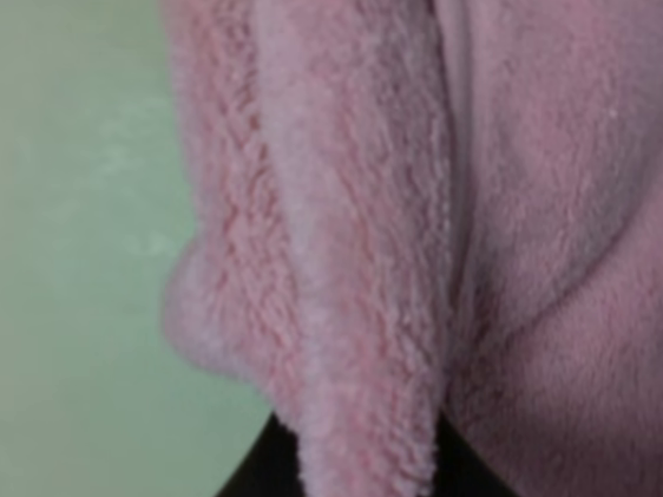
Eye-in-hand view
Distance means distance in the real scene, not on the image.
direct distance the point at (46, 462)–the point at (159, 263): 83 millimetres
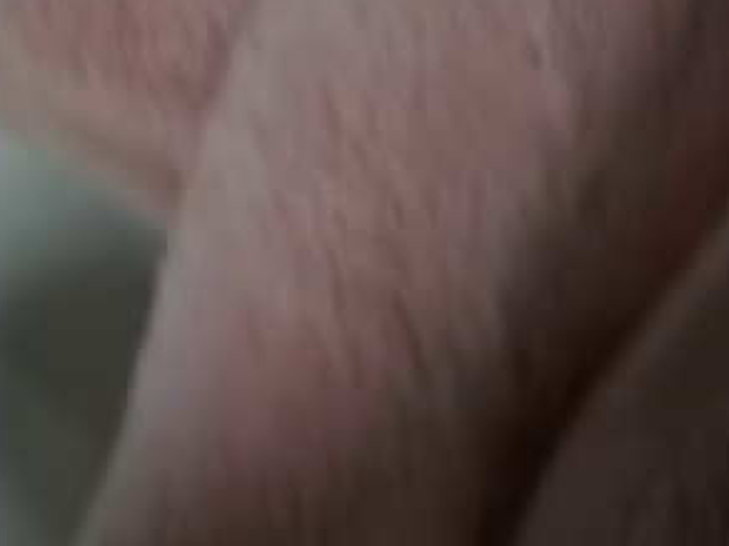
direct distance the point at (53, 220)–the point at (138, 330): 13 millimetres
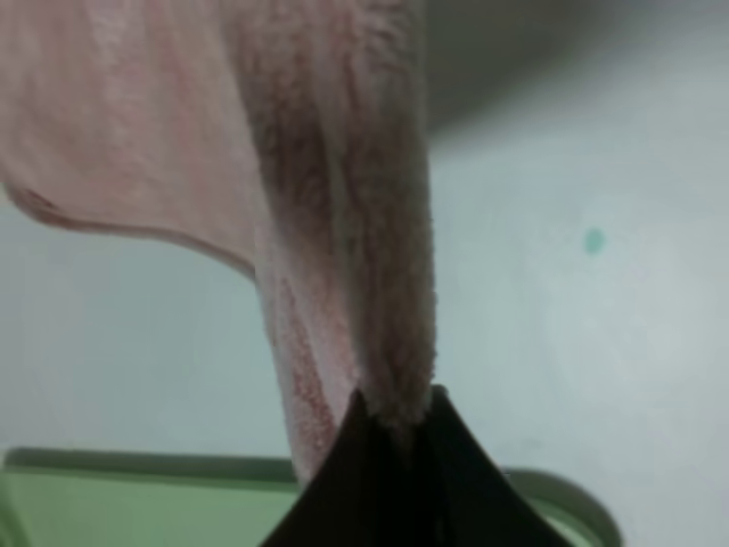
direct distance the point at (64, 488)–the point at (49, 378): 77 millimetres
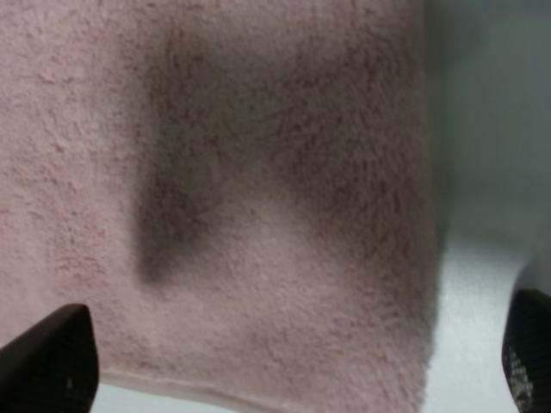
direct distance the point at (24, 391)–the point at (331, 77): 86 millimetres
